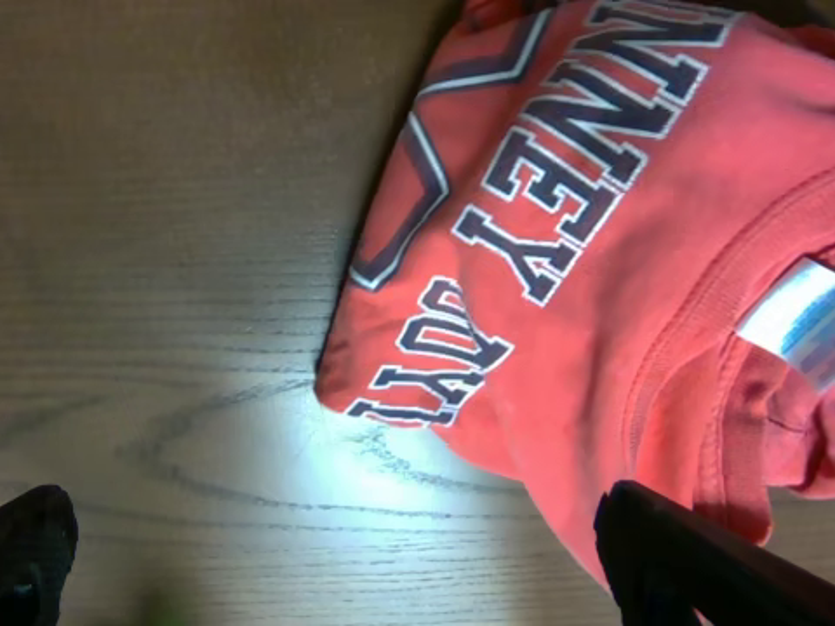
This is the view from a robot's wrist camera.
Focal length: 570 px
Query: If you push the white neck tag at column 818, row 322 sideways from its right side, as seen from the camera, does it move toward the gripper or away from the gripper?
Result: toward the gripper
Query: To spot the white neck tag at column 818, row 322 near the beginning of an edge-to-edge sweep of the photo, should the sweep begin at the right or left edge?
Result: right
